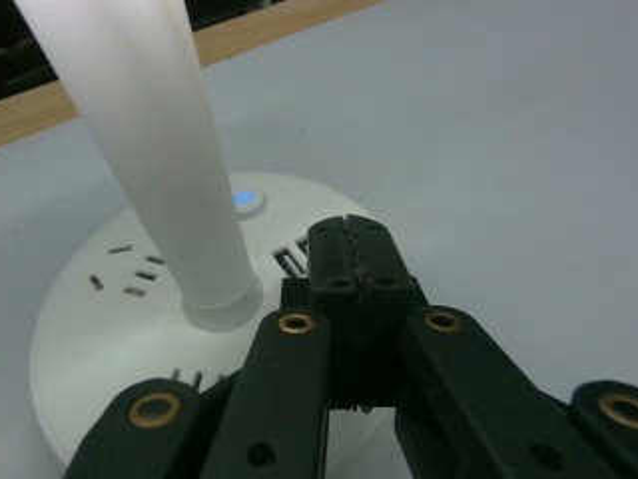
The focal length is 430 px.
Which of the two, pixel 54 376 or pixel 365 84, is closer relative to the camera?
pixel 54 376

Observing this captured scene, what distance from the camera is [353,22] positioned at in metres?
0.307

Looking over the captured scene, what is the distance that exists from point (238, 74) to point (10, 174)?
5.45 inches

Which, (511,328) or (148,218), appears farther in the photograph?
(511,328)

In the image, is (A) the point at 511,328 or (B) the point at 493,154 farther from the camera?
(B) the point at 493,154

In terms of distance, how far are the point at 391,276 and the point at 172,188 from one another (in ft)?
0.147

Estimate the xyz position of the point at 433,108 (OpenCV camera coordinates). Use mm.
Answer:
(62, -71, 236)

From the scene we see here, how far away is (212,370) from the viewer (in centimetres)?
11.4

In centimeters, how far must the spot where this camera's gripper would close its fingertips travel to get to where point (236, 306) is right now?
3.2

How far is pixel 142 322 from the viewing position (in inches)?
4.86

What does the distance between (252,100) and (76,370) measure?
0.583 feet

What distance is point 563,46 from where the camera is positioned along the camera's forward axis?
27.6cm

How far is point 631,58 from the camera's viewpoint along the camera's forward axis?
264 mm

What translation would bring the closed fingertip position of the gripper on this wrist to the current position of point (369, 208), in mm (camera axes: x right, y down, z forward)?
(16, -20, 78)

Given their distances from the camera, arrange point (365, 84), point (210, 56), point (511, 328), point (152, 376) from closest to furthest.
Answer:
point (152, 376) < point (511, 328) < point (365, 84) < point (210, 56)

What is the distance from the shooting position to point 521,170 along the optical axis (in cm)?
20.3

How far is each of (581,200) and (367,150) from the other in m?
0.096

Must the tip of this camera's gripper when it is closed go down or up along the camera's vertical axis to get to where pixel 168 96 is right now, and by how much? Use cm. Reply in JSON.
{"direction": "up", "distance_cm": 3.0}

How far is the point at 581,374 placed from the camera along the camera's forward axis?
0.462ft

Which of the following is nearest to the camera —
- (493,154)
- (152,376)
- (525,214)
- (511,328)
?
(152,376)

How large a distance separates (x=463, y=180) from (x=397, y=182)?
0.098ft

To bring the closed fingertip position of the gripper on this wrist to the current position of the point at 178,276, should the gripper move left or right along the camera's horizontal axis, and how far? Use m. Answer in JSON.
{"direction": "left", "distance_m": 0.041}

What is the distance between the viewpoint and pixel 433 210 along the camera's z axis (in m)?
0.188

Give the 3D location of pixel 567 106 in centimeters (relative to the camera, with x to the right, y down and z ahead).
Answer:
(13.2, -7.1, 23.4)

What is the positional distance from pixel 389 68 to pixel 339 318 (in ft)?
0.740

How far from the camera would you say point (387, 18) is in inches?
12.12

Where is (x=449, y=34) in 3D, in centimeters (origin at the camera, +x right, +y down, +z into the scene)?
(8.7, -13.6, 29.0)
